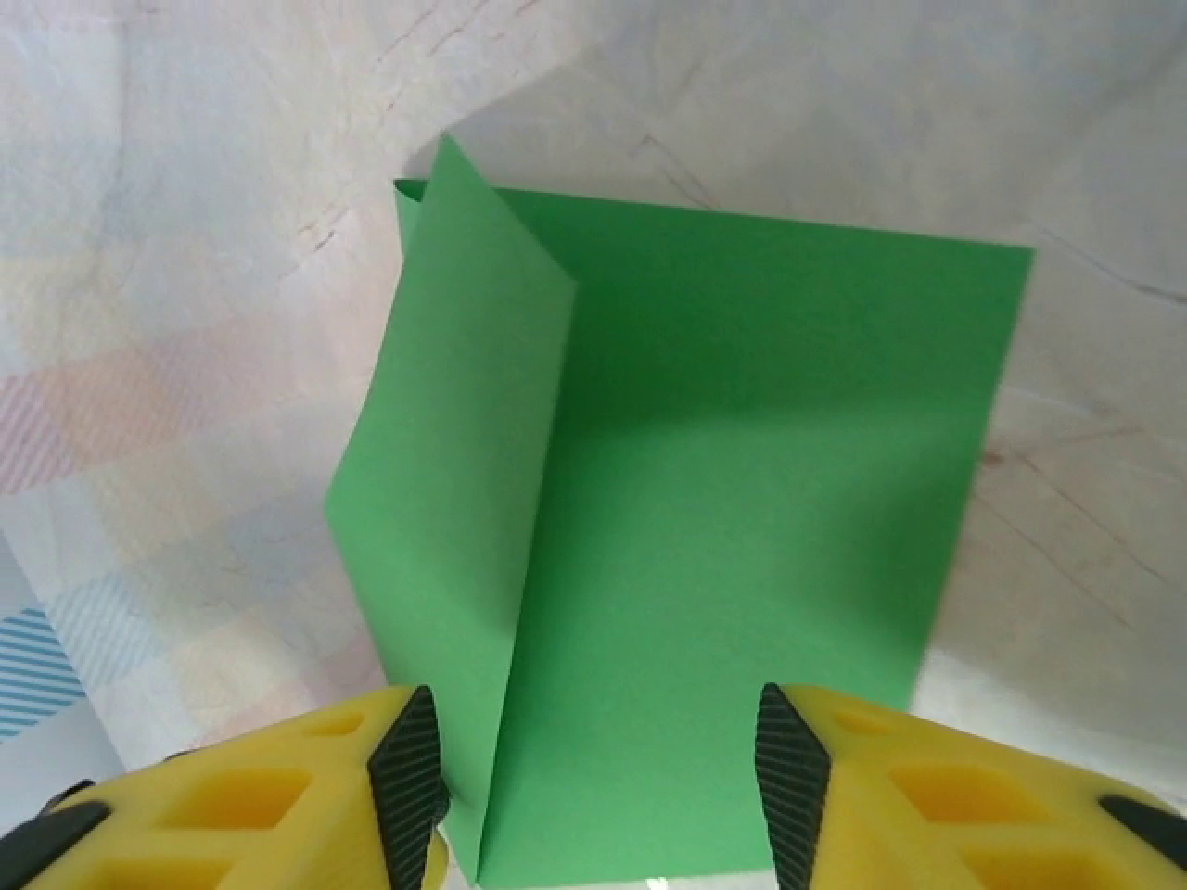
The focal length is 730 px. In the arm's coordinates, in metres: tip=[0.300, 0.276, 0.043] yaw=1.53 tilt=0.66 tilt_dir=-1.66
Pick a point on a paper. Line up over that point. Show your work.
Paper: pixel (742, 538)
Going straight down, the gripper lands at: (711, 607)
Gap right in the picture ~ 0.004 m
Gap up in the picture ~ 0.013 m
Picture right, in the arm's axes = (cos(yaw), sin(yaw)) = (cos(1.53), sin(1.53)) = (0.041, 0.999)
Picture up, in the arm's axes = (-sin(yaw), cos(yaw)) = (-0.999, 0.041)
Move = gap right * picture right + gap up * picture up = 0.004 * (0.041, 0.999) + 0.013 * (-0.999, 0.041) = (-0.013, 0.005) m
Target = tip + move = (0.300, 0.276) + (-0.013, 0.005) = (0.287, 0.281) m
Distance to move = sqrt((-0.013)**2 + 0.005**2) = 0.014 m
Lined up before the move (within 0.02 m)? 0.014 < 0.02, so yes
